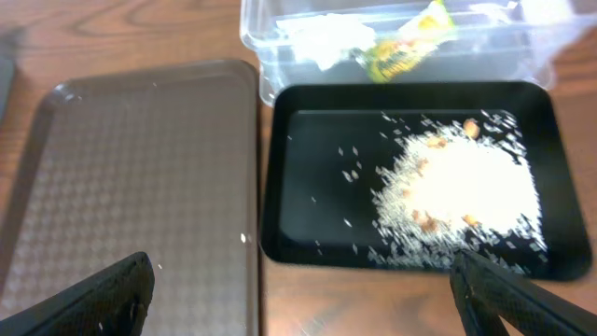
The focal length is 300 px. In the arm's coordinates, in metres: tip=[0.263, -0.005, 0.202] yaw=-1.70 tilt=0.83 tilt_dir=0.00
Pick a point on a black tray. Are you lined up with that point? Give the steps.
Black tray: pixel (328, 119)
Going straight down, the gripper lands at: (327, 288)
Error right in the image ~ 0.008 m
Error up in the image ~ 0.182 m
Image right, in the arm's axes = (cos(yaw), sin(yaw)) = (cos(-1.70), sin(-1.70)) = (-0.129, -0.992)
Image up, in the arm's axes = (-sin(yaw), cos(yaw)) = (0.992, -0.129)
Move = error right * image right + error up * image up = 0.008 * (-0.129, -0.992) + 0.182 * (0.992, -0.129) = (0.180, -0.031) m
Target = tip + move = (0.263, -0.005) + (0.180, -0.031) = (0.443, -0.036) m
Length of the move = sqrt(0.180**2 + (-0.031)**2) = 0.183 m
Lined up (within 0.02 m)? 0.183 >= 0.02, so no
